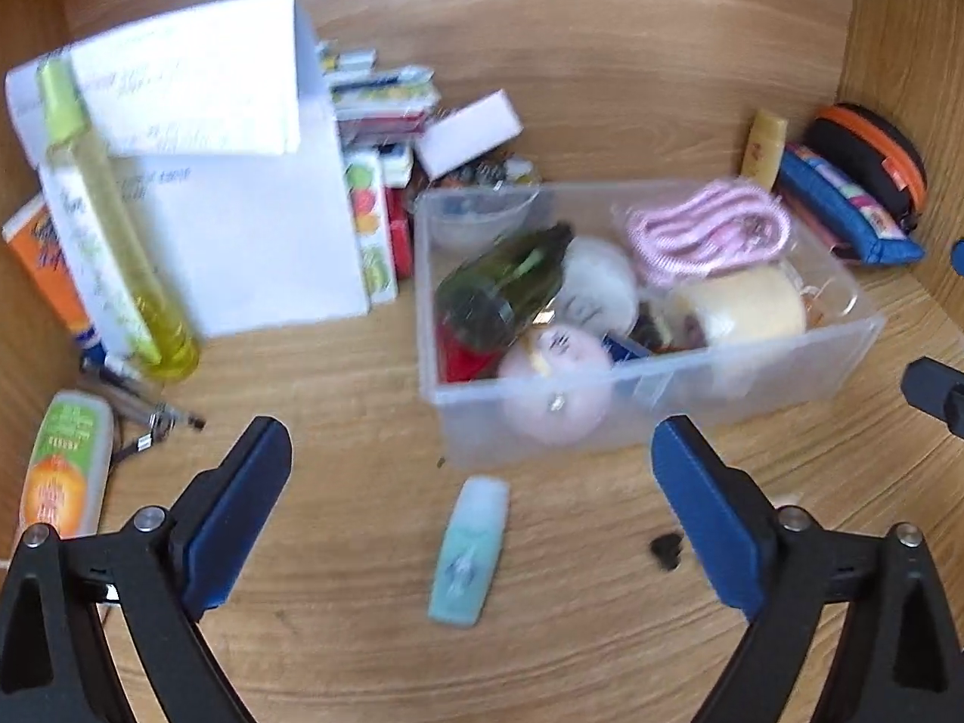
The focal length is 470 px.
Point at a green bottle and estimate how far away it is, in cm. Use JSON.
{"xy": [495, 293], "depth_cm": 19.0}
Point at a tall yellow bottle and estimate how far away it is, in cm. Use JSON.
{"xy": [163, 347], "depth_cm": 25.4}
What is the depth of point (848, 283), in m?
0.214
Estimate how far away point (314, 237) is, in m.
0.275
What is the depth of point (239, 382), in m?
0.269
